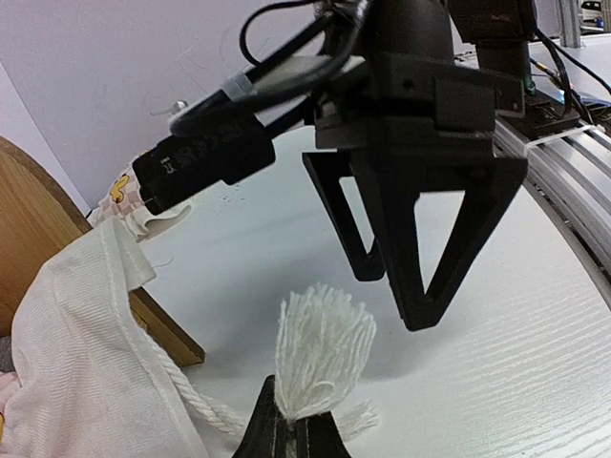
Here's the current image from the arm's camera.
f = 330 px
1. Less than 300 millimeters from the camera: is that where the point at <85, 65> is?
no
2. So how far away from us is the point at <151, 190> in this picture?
The distance between the lens and the point at <151, 190> is 105 millimeters.
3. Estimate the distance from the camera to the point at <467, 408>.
The camera is separated from the point at <467, 408> by 121 millimeters.
